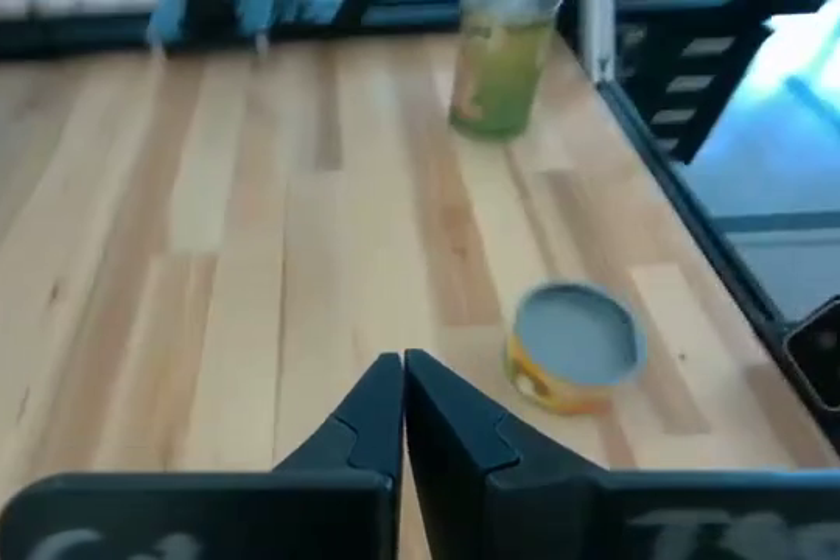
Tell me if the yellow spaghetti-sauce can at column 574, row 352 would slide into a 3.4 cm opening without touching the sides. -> No
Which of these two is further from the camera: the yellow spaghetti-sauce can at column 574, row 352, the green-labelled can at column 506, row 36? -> green-labelled can
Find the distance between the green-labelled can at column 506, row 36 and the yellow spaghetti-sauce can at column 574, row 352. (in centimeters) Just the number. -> 22.0
